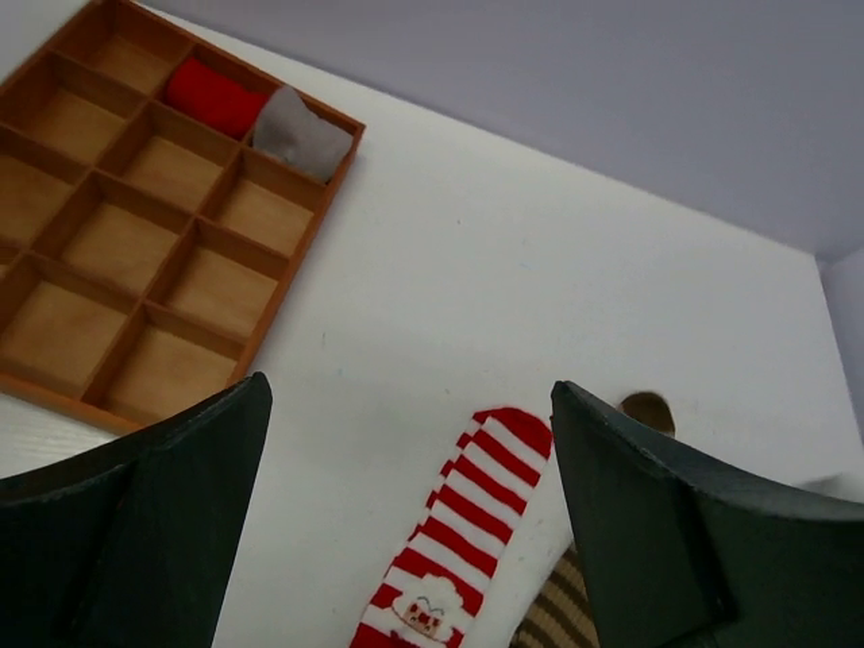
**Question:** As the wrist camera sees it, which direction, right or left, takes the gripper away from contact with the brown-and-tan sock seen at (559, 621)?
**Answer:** left

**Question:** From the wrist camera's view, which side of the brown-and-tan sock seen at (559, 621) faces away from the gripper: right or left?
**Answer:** right

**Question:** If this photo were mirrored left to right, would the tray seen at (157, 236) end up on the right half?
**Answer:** yes

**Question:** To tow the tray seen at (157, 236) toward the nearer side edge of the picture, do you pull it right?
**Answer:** no

